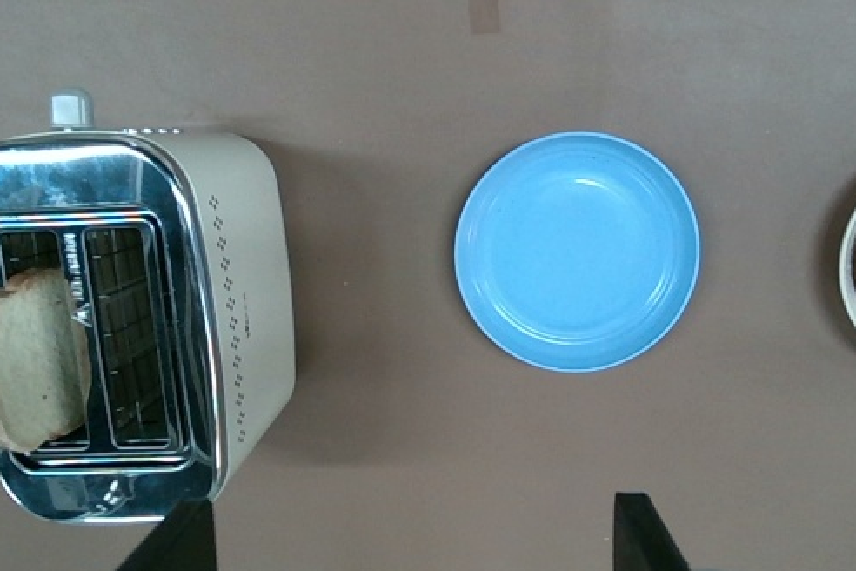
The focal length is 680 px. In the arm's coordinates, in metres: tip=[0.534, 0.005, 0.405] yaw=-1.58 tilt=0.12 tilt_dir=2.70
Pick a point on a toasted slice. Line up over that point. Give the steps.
Toasted slice: pixel (21, 357)
Where the gripper would land: (472, 238)
Offset right in the image: about -0.255 m
Offset up in the image: about -0.034 m
Image right, in the arm's axes = (cos(yaw), sin(yaw)) = (cos(-1.58), sin(-1.58)) = (-0.009, -1.000)
Image up, in the arm's axes = (-sin(yaw), cos(yaw)) = (1.000, -0.009)
Move = offset right * image right + offset up * image up = -0.255 * (-0.009, -1.000) + (-0.034) * (1.000, -0.009) = (-0.032, 0.255) m
Goal = tip + move = (0.534, 0.005) + (-0.032, 0.255) = (0.502, 0.260) m
Length of the move = sqrt((-0.032)^2 + 0.255^2) = 0.257 m
Already lined up (within 0.02 m)? 0.257 >= 0.02, so no
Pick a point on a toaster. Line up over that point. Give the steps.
Toaster: pixel (160, 227)
Where the gripper would land: (472, 238)
Offset right in the image: about -0.175 m
Offset up in the image: about 0.037 m
Image right, in the arm's axes = (cos(yaw), sin(yaw)) = (cos(-1.58), sin(-1.58)) = (-0.009, -1.000)
Image up, in the arm's axes = (-sin(yaw), cos(yaw)) = (1.000, -0.009)
Move = offset right * image right + offset up * image up = -0.175 * (-0.009, -1.000) + 0.037 * (1.000, -0.009) = (0.039, 0.175) m
Goal = tip + move = (0.534, 0.005) + (0.039, 0.175) = (0.573, 0.180) m
Length of the move = sqrt(0.039^2 + 0.175^2) = 0.179 m
Already lined up (within 0.02 m)? 0.179 >= 0.02, so no
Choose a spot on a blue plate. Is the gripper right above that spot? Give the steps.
Blue plate: pixel (578, 232)
Where the gripper would land: (472, 238)
Offset right in the image: about 0.088 m
Offset up in the image: about 0.002 m
Image right, in the arm's axes = (cos(yaw), sin(yaw)) = (cos(-1.58), sin(-1.58)) = (-0.009, -1.000)
Image up, in the arm's axes = (-sin(yaw), cos(yaw)) = (1.000, -0.009)
Move = offset right * image right + offset up * image up = 0.088 * (-0.009, -1.000) + 0.002 * (1.000, -0.009) = (0.001, -0.088) m
Goal = tip + move = (0.534, 0.005) + (0.001, -0.088) = (0.535, -0.083) m
Length of the move = sqrt(0.001^2 + (-0.088)^2) = 0.088 m
Lined up (within 0.02 m)? 0.088 >= 0.02, so no
